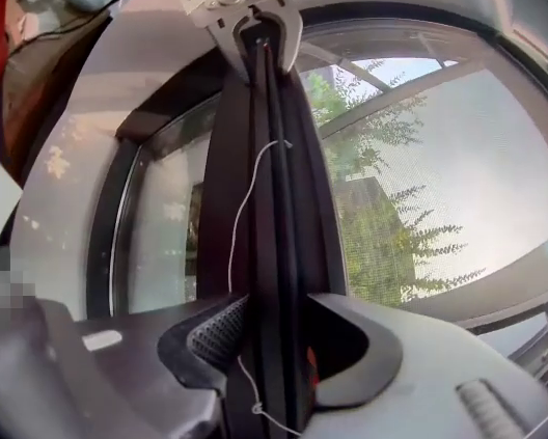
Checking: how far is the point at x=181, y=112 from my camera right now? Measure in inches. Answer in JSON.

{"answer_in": 17.0}

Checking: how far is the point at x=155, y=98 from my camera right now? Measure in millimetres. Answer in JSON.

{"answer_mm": 354}

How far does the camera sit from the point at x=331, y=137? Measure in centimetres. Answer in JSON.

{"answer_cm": 51.0}

